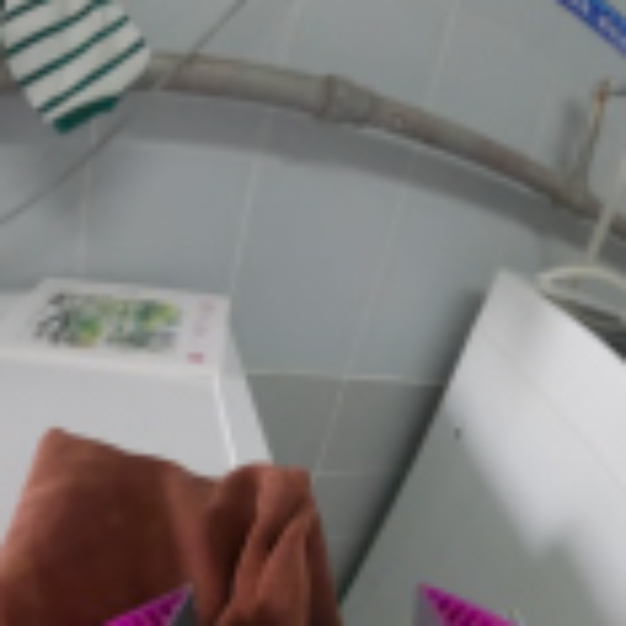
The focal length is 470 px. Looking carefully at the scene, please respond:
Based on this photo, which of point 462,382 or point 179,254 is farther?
point 462,382

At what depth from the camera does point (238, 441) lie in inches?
13.42

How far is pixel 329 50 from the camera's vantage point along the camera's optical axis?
0.51 meters

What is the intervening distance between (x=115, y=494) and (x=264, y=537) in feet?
0.26

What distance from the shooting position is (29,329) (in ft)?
1.33

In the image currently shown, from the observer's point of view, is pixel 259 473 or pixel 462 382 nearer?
pixel 259 473

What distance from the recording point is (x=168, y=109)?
49.3cm

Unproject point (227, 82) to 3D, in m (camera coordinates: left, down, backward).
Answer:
(0.081, -0.236, -0.424)

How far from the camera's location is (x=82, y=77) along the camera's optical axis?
32.5 cm

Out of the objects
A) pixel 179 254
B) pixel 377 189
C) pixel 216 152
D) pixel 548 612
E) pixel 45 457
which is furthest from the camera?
pixel 377 189

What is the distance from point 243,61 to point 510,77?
1.302 ft

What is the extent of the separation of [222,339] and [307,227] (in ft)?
0.70

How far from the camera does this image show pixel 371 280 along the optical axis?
66.2 centimetres

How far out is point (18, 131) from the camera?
17.34 inches

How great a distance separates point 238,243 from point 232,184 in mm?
77

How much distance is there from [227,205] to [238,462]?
34.7cm

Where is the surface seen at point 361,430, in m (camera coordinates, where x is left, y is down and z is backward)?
(-0.083, 0.197, -0.775)

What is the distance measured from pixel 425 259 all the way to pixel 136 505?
554 mm

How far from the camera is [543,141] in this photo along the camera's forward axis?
63.8 cm

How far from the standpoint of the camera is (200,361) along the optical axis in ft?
1.37

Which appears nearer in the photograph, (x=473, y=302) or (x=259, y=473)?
(x=259, y=473)

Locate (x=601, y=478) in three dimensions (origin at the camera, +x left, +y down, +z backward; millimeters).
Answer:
(-296, 149, -385)

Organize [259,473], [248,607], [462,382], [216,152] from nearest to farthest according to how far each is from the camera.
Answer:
[248,607]
[259,473]
[216,152]
[462,382]
